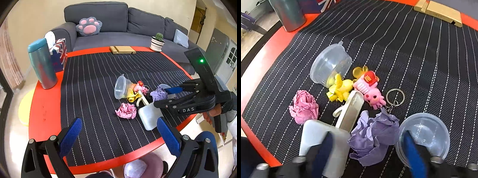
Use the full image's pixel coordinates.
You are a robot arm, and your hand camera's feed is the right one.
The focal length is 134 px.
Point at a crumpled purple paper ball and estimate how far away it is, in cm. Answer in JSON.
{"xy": [372, 139], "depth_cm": 10.3}
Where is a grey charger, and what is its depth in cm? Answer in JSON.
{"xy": [339, 152], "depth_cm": 12.3}
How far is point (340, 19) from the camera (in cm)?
26.5
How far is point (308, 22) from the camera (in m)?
0.282
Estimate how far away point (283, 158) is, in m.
0.145
